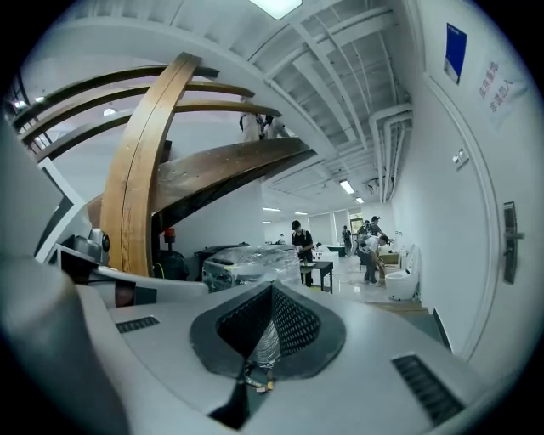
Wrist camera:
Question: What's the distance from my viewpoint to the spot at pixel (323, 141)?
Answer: 4.8 ft

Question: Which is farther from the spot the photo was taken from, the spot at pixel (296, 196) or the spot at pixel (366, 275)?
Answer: the spot at pixel (296, 196)

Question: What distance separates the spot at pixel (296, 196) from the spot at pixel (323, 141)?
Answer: 8.3 ft

